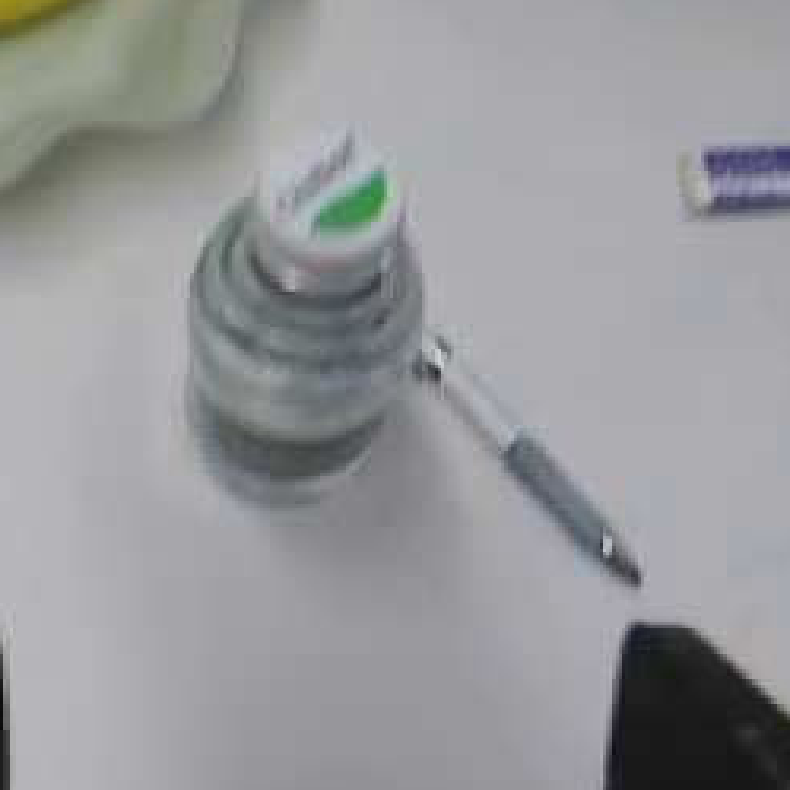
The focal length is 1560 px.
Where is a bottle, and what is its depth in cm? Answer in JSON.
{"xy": [309, 287], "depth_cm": 32.7}
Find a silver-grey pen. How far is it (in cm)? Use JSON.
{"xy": [442, 372], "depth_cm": 48.3}
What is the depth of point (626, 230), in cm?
50.5
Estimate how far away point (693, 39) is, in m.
0.530
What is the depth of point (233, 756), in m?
0.443
